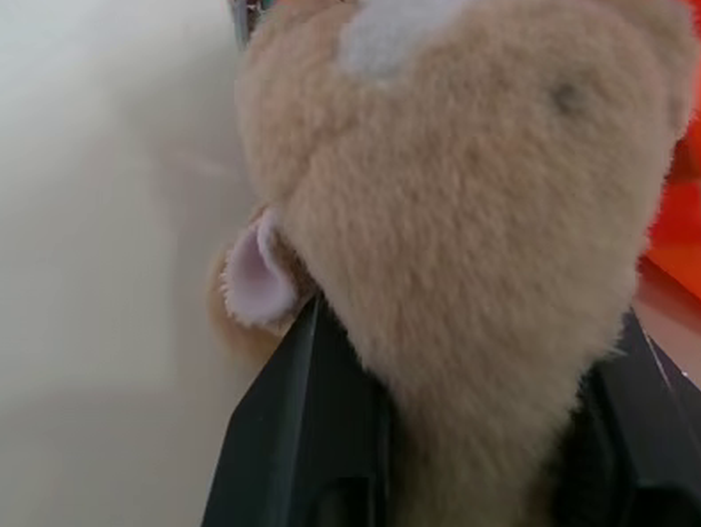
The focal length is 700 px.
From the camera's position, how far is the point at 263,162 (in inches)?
2.97

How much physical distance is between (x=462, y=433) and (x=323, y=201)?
2.6 cm

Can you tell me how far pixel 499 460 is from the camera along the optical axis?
0.066 meters

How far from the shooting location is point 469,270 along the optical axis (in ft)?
0.198

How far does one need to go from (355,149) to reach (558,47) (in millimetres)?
21

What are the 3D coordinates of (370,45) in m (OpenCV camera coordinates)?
(0.002, -0.022, 0.070)

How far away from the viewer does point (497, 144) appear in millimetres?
61

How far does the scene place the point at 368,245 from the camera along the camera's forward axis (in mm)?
64

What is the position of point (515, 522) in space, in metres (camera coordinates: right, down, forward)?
(0.016, 0.026, 0.069)

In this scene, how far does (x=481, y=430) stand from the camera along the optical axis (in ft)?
0.214

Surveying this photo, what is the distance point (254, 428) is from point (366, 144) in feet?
0.091

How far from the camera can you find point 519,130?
6.1 cm

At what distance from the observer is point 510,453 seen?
66 millimetres

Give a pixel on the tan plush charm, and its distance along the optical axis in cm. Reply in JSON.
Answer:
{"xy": [458, 222], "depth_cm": 6.1}

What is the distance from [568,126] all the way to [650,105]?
1.0cm
